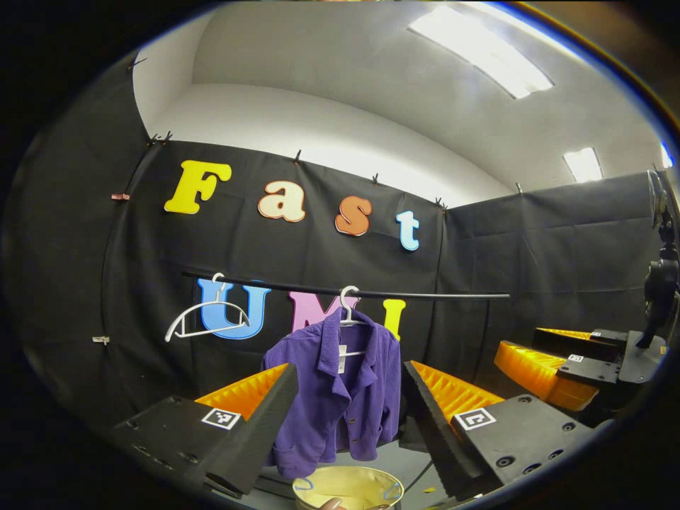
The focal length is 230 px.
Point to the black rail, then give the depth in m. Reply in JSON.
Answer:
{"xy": [358, 293], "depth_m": 0.537}

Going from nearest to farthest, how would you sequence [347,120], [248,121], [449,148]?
[248,121], [347,120], [449,148]

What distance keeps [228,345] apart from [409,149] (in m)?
2.306

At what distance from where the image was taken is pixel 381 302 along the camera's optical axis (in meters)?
1.162

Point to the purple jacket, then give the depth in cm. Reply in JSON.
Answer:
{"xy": [340, 385], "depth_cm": 43.1}

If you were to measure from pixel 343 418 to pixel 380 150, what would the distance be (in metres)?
2.145

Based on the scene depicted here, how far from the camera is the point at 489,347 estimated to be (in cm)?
78.9

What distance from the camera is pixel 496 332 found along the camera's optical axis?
2.632 ft

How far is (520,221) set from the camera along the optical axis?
946 millimetres

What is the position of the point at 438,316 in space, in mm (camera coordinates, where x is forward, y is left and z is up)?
(1228, -595, -421)

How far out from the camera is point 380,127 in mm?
1934

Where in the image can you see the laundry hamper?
[348,486]

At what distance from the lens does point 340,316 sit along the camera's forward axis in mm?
503

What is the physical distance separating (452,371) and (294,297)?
102.1 centimetres

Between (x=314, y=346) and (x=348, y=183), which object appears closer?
(x=314, y=346)

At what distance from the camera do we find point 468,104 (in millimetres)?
1481

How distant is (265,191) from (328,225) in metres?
0.389

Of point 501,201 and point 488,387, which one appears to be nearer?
point 488,387

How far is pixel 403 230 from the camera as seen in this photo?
1298 millimetres

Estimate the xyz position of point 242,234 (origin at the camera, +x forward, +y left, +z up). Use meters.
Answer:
(0.993, 0.460, 0.113)

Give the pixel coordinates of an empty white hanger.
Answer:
(203, 316)
